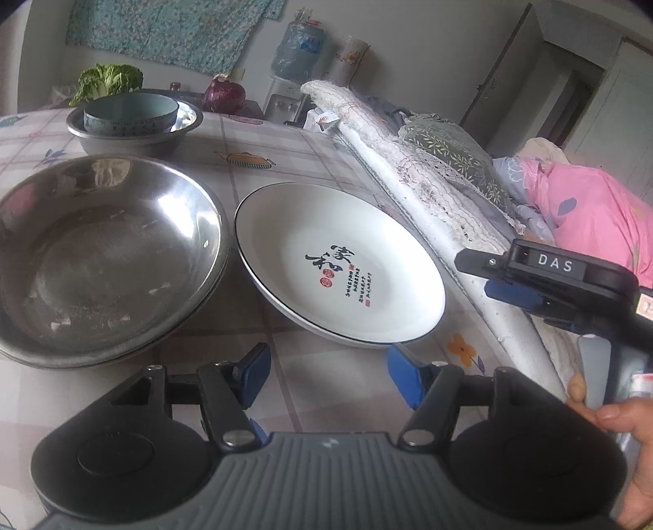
Which sits in front relative to the camera, the table seen at 310,135 or the steel basin seen at 136,146?
the steel basin

I'd like the distance from the camera to the white plate seen at 339,265. [centimeters]
approx. 25.9 centimetres

Can you measure the white plate seen at 339,265 to the steel basin seen at 136,146 in centimeters?
approx. 22.9 centimetres

20 centimetres: is the surface at 409,147 farther than that from the camera?
yep

am i right that the surface at 382,383 is further from camera than the surface at 590,254
nope

